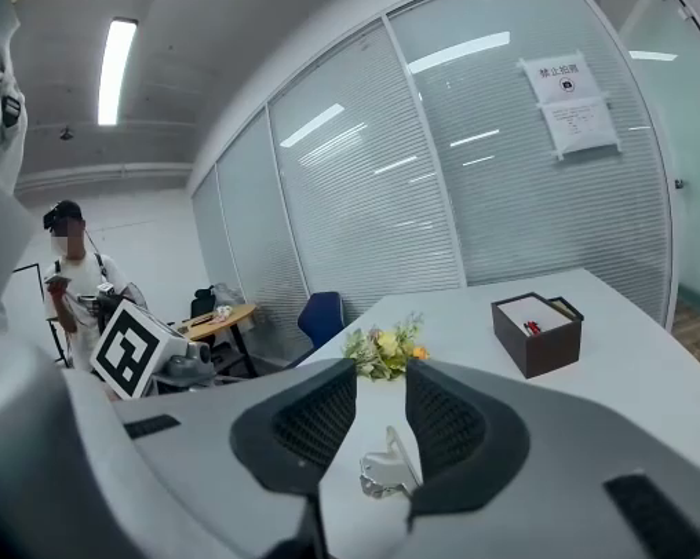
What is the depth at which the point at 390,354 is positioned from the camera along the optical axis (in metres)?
0.464

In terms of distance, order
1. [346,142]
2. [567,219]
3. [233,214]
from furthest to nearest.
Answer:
[233,214], [346,142], [567,219]

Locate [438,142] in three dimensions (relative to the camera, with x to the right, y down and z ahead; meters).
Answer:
(0.404, -0.643, 0.797)

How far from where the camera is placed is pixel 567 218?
1.887 feet

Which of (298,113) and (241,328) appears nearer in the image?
(298,113)

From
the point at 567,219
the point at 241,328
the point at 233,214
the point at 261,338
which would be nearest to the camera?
the point at 567,219

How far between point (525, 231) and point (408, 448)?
3.014 feet

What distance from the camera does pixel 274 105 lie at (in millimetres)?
1311

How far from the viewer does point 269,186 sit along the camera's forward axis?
61.36 inches

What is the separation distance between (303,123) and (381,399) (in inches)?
62.26

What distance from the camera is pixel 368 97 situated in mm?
904

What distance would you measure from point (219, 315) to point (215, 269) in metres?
1.224

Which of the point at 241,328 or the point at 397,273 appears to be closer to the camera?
the point at 397,273

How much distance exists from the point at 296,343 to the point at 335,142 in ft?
5.573

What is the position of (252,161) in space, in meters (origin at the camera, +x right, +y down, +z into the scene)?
(-0.884, -1.014, 1.618)

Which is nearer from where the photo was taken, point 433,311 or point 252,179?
point 433,311

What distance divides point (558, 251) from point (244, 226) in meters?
2.364

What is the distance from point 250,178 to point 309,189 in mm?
798

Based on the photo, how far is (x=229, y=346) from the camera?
10.025 ft

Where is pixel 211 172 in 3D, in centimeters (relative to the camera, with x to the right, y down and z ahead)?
(-172.8, -125.1, 215.9)

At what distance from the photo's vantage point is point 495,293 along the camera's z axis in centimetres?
71.5

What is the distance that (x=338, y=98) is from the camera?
1.008 m

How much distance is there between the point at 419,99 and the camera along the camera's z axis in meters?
0.761
